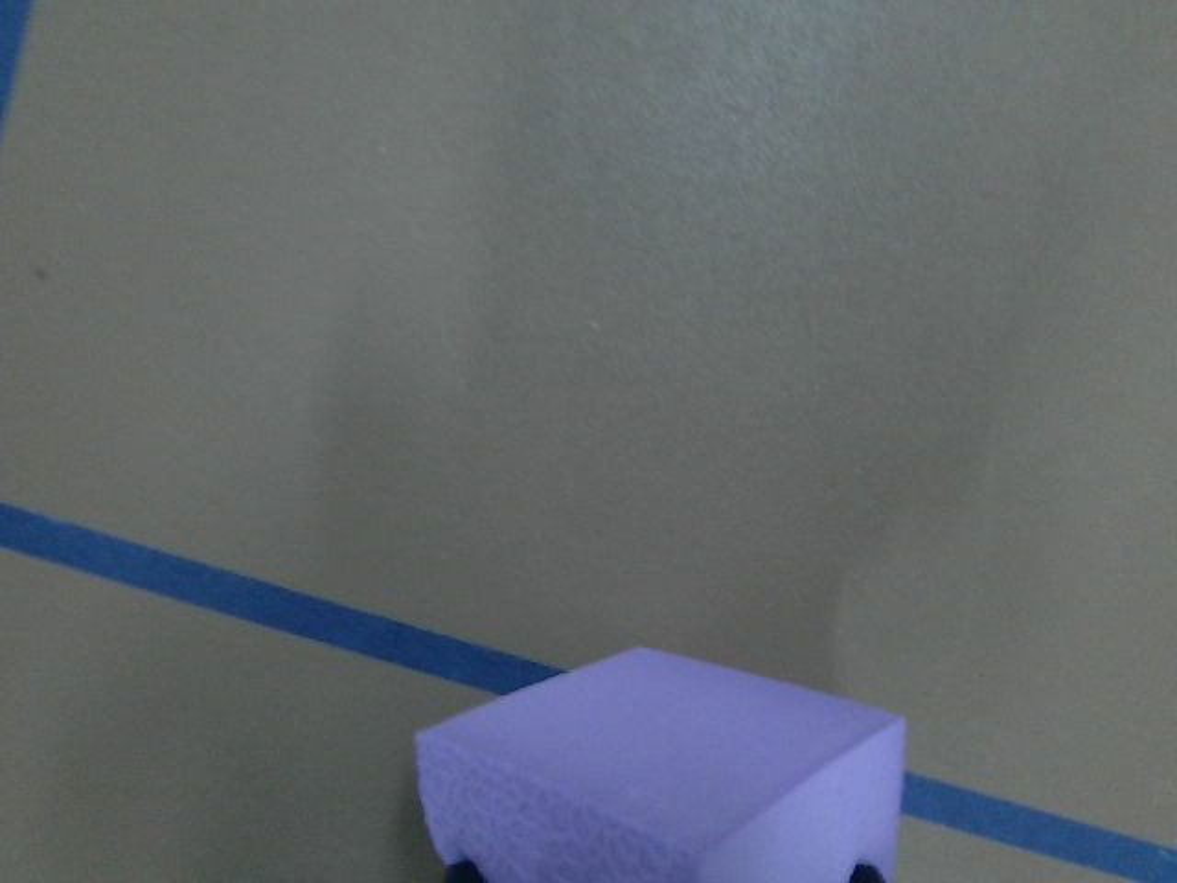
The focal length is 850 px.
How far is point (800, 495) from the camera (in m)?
0.22
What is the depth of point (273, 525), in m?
0.22
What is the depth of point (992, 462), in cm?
22.0
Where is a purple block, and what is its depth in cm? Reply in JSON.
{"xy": [648, 764], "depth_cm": 14.3}
